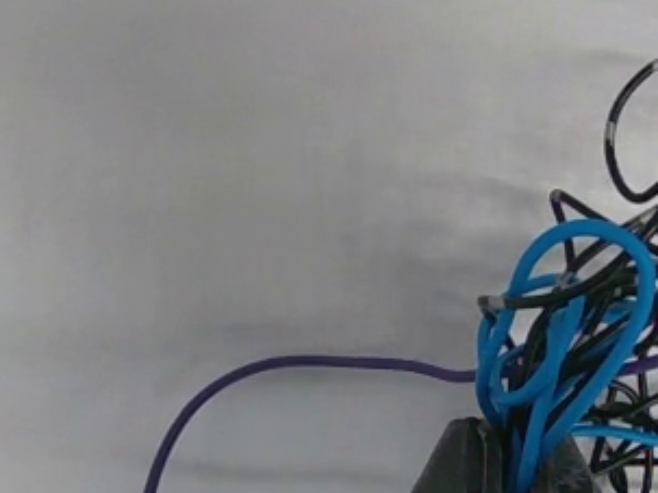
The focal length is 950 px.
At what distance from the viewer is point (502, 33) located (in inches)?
6.42

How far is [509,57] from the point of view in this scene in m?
0.163

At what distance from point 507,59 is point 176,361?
3.06 inches

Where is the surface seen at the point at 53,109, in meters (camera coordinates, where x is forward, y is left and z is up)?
(0.169, 0.044, 0.022)

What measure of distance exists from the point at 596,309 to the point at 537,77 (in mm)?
50

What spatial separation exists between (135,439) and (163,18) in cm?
7.2

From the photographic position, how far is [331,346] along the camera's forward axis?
16.9cm

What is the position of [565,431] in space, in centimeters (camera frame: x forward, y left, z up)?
(12.5, -3.2, -2.5)

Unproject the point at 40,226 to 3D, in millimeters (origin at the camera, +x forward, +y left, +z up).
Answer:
(170, 47, 3)

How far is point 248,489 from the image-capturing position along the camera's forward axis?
17.2 cm

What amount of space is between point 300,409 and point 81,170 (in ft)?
0.178

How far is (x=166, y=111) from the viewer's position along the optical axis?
0.168 meters

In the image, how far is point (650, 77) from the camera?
162 millimetres

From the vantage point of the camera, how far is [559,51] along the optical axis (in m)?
0.163

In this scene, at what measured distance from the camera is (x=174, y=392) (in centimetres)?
17.1

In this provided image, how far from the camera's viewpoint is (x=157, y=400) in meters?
0.171
